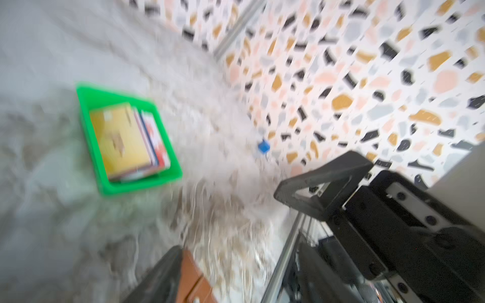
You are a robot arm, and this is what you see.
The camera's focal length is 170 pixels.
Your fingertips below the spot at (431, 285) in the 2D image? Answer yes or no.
no
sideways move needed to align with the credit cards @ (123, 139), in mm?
149 mm to the left
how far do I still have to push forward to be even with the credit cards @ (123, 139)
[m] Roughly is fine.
0.14 m
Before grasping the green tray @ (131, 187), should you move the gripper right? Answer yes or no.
no
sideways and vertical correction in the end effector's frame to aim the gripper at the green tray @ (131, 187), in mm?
129 mm to the left, 34 mm down
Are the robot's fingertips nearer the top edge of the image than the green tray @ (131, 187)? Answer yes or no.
no
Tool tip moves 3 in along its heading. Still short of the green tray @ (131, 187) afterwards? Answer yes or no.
yes
